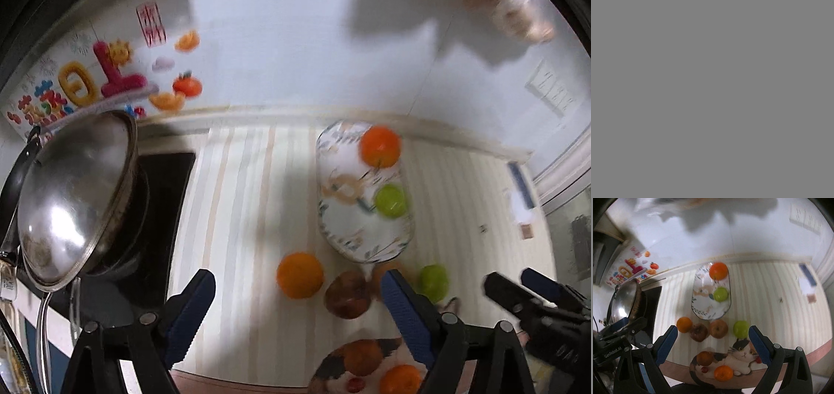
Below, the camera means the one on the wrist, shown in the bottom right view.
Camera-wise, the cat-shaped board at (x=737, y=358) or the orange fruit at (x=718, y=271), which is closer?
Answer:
The cat-shaped board sits closer.
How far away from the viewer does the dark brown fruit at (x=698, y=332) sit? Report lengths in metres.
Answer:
About 0.284 metres from the camera.
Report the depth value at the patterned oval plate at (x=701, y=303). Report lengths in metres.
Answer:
That's 0.378 metres.
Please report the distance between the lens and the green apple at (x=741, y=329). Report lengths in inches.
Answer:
10.5 inches or so.
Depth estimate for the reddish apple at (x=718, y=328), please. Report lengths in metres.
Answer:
Approximately 0.276 metres.
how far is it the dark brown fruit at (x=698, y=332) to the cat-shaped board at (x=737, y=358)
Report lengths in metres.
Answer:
Somewhere around 0.164 metres.
